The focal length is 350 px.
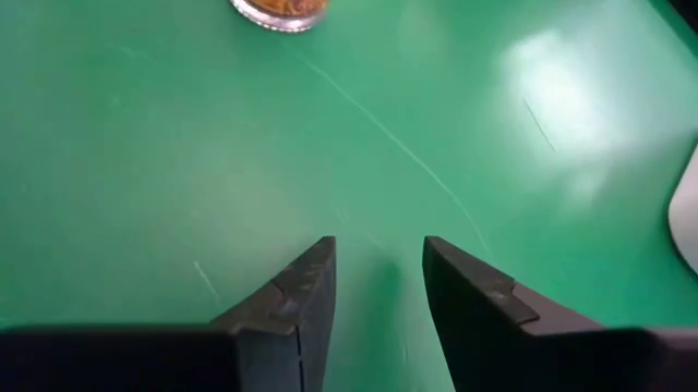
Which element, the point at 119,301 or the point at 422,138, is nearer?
the point at 119,301

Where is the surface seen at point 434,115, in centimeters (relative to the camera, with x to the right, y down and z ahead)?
(3.7, -3.4, 15.1)

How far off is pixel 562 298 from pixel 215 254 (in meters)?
0.130

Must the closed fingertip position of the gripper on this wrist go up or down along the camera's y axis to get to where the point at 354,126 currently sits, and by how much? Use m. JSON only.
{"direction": "up", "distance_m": 0.045}

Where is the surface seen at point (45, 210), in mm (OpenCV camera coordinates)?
(-82, 4, 96)

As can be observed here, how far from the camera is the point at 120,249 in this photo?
98mm

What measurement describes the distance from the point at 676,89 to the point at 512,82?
0.134 m

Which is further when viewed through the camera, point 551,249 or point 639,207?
point 639,207

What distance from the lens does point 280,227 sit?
0.373 feet

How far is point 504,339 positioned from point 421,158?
0.284 ft

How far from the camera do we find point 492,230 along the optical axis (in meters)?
0.139

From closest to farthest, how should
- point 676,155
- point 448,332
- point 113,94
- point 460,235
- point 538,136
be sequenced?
point 448,332, point 113,94, point 460,235, point 538,136, point 676,155

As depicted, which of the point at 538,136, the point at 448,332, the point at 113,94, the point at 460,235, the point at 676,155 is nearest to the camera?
the point at 448,332

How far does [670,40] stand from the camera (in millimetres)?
240

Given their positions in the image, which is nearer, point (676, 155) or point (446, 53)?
point (446, 53)

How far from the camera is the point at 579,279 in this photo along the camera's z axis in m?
0.144

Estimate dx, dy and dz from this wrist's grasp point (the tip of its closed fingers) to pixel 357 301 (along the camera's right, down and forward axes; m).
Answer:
(-0.008, 0.015, 0.004)

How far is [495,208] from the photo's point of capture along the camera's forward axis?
0.471 feet

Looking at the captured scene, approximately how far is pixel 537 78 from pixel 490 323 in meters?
0.157

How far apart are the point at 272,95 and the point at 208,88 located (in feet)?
0.071

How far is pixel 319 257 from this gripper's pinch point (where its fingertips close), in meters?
0.028

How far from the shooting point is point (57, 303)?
8.9cm

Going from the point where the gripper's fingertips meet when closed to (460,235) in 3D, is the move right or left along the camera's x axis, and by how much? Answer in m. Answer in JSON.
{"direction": "right", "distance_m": 0.032}

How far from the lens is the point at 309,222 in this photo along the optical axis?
117mm

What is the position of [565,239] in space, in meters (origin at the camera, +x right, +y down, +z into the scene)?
(0.092, 0.018, 0.149)

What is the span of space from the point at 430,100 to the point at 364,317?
0.094 m

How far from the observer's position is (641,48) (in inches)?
8.87
